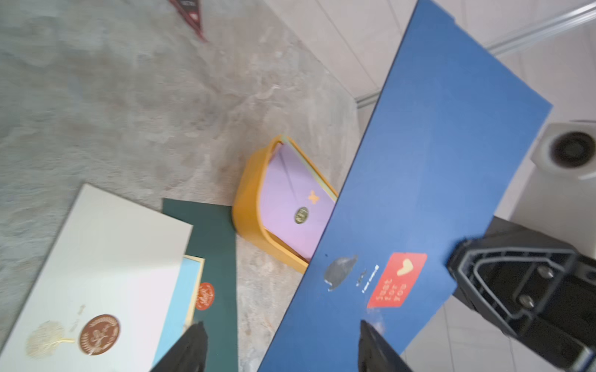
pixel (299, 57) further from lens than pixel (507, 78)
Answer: Yes
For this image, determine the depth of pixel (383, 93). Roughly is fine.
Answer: 11 centimetres
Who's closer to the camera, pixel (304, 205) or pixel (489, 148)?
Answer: Pixel (489, 148)
